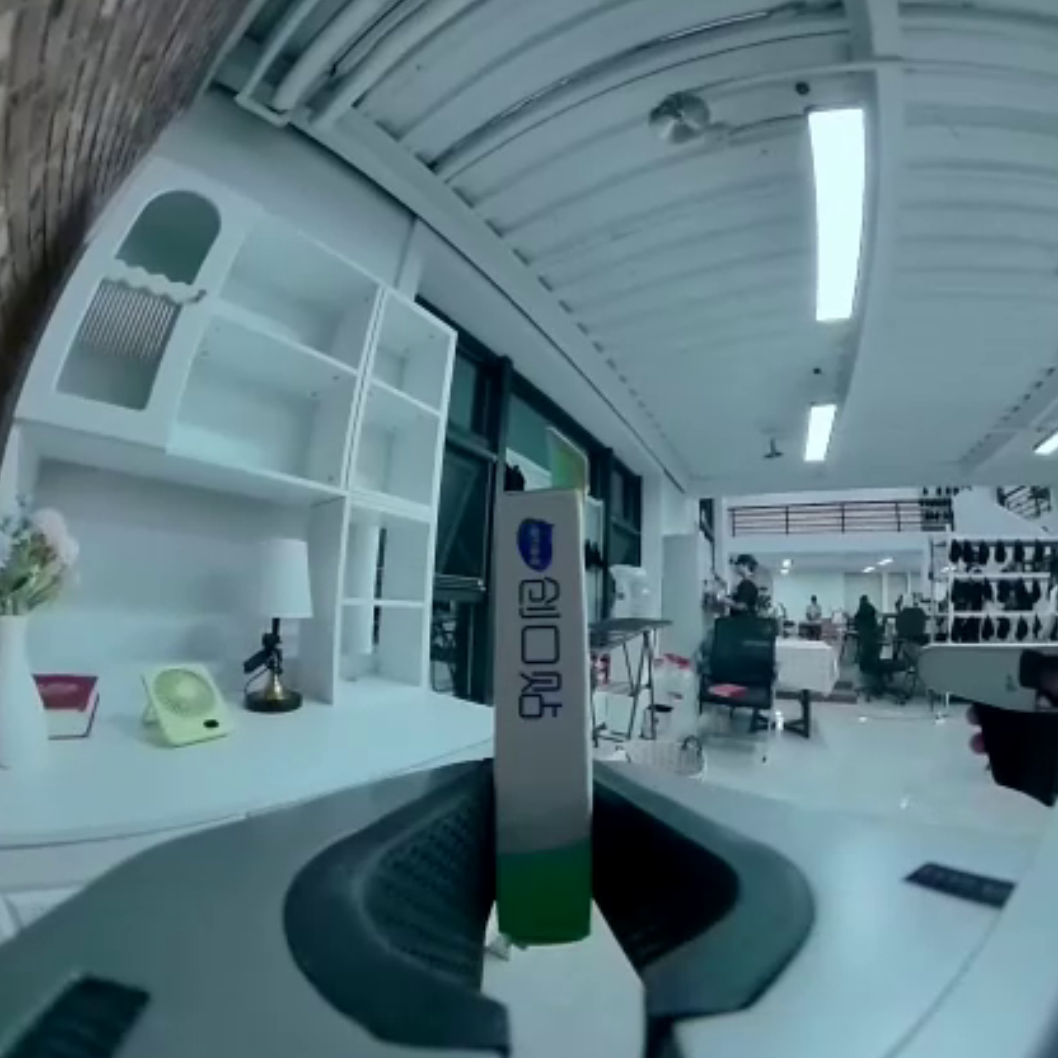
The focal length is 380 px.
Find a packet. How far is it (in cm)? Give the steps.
Pixel: (542, 677)
Endpoints: (494, 717), (591, 717)
Span in the image = 591 - 494 = 97 px
Actual span: about 2.4 cm
Distance from the camera = focal length * actual span / span in the image = 380 * 2.4 / 97 = 9.4 cm
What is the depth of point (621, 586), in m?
2.950
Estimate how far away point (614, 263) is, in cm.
182.2
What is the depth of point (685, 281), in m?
1.868
